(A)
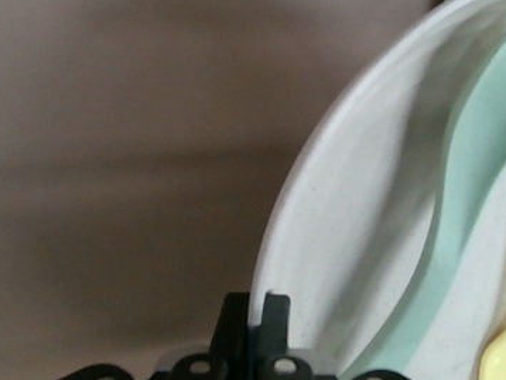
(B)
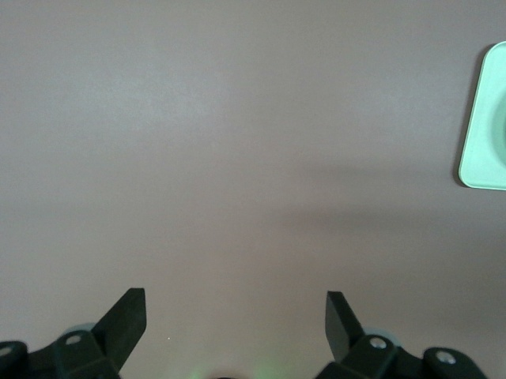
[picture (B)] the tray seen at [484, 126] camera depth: 57.4 cm
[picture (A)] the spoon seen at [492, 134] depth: 16.1 cm
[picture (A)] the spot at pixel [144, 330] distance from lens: 31.6 cm
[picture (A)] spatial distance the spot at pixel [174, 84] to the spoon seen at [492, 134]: 16.0 cm
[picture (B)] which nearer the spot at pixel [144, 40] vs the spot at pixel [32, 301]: the spot at pixel [144, 40]
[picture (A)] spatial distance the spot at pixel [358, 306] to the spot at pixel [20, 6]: 18.8 cm
